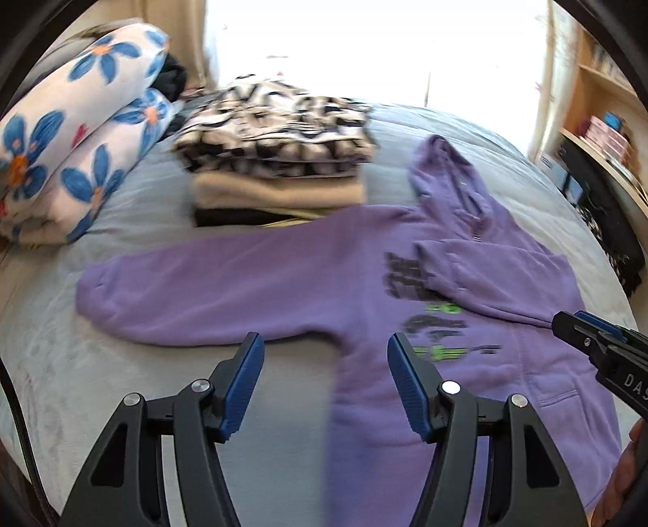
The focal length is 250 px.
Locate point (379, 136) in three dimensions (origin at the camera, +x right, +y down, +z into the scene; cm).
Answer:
(14.1, -34.8, 54.9)

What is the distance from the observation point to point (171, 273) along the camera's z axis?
0.278 m

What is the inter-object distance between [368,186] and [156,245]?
0.368m

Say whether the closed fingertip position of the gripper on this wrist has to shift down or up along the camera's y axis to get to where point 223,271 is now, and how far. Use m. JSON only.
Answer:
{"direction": "up", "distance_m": 0.038}

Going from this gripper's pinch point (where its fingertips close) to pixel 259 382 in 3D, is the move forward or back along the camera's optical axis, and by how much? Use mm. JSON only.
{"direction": "forward", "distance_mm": 79}

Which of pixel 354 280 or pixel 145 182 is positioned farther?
pixel 145 182

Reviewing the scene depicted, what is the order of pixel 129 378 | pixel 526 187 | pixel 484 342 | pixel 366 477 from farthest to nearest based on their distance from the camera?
pixel 526 187 > pixel 484 342 > pixel 129 378 > pixel 366 477

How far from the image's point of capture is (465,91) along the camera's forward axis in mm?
827

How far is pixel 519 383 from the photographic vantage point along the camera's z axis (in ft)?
0.662

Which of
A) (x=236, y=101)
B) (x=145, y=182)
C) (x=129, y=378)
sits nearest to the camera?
(x=129, y=378)

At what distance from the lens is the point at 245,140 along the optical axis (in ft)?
0.860

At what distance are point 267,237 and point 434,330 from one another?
0.238 metres

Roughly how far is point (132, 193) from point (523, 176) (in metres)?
1.064

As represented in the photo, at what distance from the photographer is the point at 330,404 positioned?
20.1 cm

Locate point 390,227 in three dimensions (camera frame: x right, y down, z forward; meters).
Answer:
(0.093, -0.065, 0.335)

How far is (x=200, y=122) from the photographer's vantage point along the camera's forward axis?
24.7 centimetres

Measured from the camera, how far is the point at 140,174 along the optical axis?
43.9 centimetres

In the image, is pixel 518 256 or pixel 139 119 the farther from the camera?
pixel 139 119

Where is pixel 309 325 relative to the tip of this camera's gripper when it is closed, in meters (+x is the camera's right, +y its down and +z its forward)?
(-0.013, 0.016, 0.111)

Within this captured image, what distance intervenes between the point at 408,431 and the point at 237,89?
0.497 meters

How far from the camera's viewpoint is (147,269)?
280 millimetres

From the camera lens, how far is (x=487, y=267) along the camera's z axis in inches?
12.35

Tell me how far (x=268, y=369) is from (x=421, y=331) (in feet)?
0.527

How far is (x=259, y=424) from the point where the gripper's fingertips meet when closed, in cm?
12.3

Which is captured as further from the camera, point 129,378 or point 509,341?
point 509,341

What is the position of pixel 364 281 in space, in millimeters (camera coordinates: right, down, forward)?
(47, 8, 282)

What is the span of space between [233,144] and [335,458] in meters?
0.345
